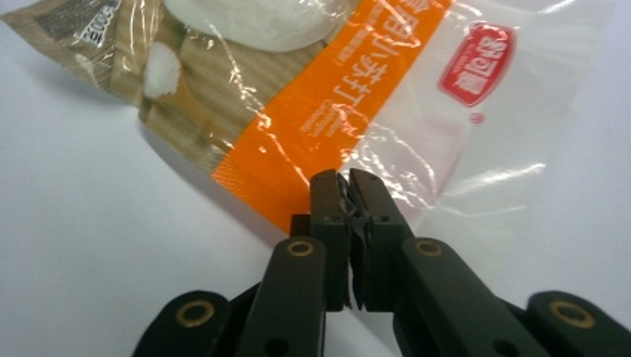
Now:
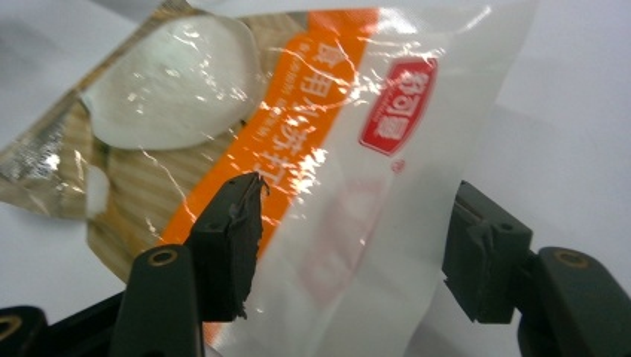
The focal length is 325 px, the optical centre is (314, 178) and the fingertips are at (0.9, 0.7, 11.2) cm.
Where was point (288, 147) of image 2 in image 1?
[368, 76]
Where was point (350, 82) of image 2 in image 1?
[431, 32]
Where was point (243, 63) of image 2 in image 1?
out of view
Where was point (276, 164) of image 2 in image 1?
[355, 88]
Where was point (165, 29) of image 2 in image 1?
out of view
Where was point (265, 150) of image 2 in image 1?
[345, 74]
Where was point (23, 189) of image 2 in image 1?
[67, 49]
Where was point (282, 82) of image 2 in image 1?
[365, 15]
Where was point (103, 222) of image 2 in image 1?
[170, 104]
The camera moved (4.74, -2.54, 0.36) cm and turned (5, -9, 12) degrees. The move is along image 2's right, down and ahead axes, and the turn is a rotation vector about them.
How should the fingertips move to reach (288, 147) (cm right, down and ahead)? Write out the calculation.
In image 1: (368, 76)
Lens distortion: small
With the camera's turn undone = (368, 76) rotated by (-5, 9, -12) degrees = (400, 89)
Parallax in x = 400 - 288 = 112 px
Pixels from centre = 400 - 314 = 86 px
Depth = (focal length · move right - pixels from centre · move ahead) / parallax = (325 · 4.74 - 86 · 0.36) / 112 = (1540.5 - 30.96) / 112 = 1509.54 / 112 = 13.5 cm
Right of the camera = (x - centre x) · depth / focal length = (288 - 314) · 13.5 / 325 = -1.1 cm
Down from the camera = (y - centre y) · depth / focal length = (147 - 178) · 13.5 / 325 = -1.3 cm
Offset = (right, down, depth) - fingertips = (-1.1, -1.3, 13.5) - (0.9, 0.7, 11.2) = (-2.0, -2.0, 2.3) cm
Between the fingers? no
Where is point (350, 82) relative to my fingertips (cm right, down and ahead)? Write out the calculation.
In image 1: (431, 32)
Lens distortion: small
With the camera's turn undone = (431, 32) rotated by (-5, 9, -12) degrees = (454, 30)
Parallax in x = 454 - 350 = 104 px
Pixels from centre = 454 - 314 = 140 px
Depth = (focal length · move right - pixels from centre · move ahead) / parallax = (325 · 4.74 - 140 · 0.36) / 104 = (1540.5 - 50.4) / 104 = 1490.1 / 104 = 14.3 cm
Right of the camera = (x - centre x) · depth / focal length = (350 - 314) · 14.3 / 325 = 1.6 cm
Down from the camera = (y - centre y) · depth / focal length = (82 - 178) · 14.3 / 325 = -4.2 cm
Offset = (right, down, depth) - fingertips = (1.6, -4.2, 14.3) - (0.9, 0.7, 11.2) = (0.7, -4.9, 3.1) cm
Between the fingers? no
